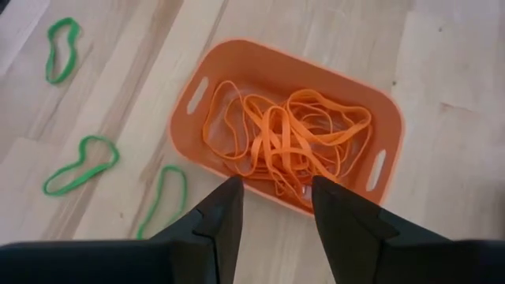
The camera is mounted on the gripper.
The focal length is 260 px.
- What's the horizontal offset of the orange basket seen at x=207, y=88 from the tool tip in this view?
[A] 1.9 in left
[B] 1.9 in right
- [A] 1.9 in left
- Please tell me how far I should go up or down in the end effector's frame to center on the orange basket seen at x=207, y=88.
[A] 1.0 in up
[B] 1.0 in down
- [A] 1.0 in up
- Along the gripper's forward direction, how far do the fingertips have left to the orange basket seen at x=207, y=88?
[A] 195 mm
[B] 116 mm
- [B] 116 mm
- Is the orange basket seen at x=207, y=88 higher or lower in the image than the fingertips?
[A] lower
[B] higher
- [B] higher
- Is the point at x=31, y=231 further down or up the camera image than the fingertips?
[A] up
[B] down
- [B] down
